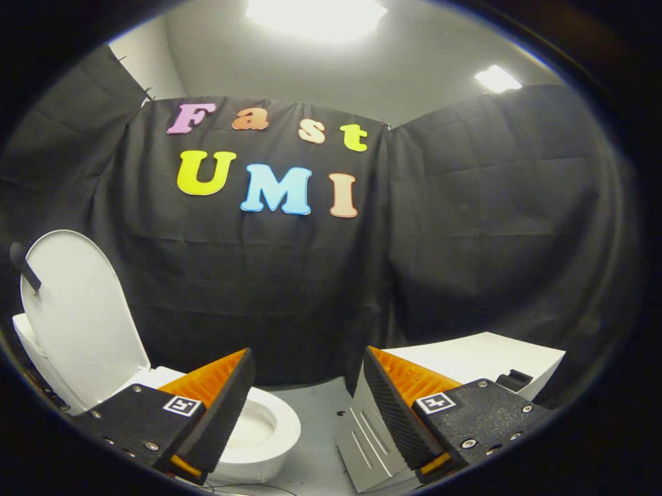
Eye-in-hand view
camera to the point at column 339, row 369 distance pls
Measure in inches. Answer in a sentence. The distance from the camera to the point at column 339, row 369 is 48 in.
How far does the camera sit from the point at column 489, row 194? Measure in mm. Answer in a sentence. The point at column 489, row 194 has a depth from the camera of 818 mm.
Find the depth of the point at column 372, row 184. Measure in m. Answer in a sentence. Along the camera's viewing axis, the point at column 372, row 184 is 1.37 m out.
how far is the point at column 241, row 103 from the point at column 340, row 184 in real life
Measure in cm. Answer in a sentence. Measured point to point, the point at column 340, row 184 and the point at column 241, row 103 are 93 cm apart.
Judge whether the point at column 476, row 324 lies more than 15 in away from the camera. yep
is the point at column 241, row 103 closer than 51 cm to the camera nope
